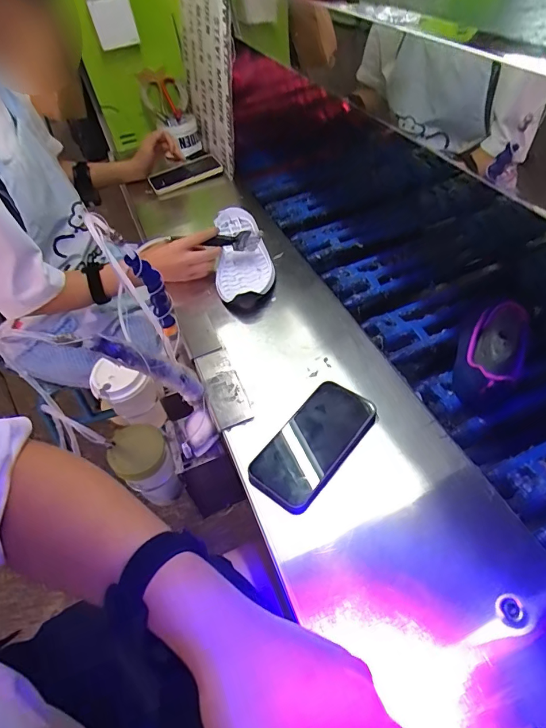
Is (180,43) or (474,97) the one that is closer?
(474,97)

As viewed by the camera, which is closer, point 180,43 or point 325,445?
point 325,445

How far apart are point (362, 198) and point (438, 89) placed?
275 mm

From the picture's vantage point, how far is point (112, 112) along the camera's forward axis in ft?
3.695

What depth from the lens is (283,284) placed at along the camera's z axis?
0.716 meters

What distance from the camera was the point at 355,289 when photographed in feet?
2.440

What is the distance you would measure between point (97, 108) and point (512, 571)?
1336mm

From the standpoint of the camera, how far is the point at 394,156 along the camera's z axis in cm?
123.4

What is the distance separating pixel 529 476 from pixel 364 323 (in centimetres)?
31.4

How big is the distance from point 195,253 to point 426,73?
72.6 centimetres

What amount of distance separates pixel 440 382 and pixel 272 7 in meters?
1.059

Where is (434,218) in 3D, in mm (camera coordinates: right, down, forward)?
(333, -300, 870)

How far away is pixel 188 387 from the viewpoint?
54.7 centimetres

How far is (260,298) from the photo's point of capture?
68.2 centimetres

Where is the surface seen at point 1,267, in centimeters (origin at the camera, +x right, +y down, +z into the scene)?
(-42.5, -15.1, 66.2)

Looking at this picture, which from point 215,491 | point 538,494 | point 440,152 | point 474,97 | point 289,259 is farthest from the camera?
point 440,152

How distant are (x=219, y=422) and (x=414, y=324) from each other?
348 millimetres

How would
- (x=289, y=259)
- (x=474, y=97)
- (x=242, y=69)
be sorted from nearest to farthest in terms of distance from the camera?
(x=289, y=259)
(x=474, y=97)
(x=242, y=69)

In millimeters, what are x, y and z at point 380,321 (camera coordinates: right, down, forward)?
(173, -69, 681)

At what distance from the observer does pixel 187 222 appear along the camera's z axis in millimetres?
1140

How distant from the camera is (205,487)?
619 mm

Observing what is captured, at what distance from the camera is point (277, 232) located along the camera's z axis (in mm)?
838

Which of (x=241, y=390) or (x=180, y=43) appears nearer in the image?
(x=241, y=390)
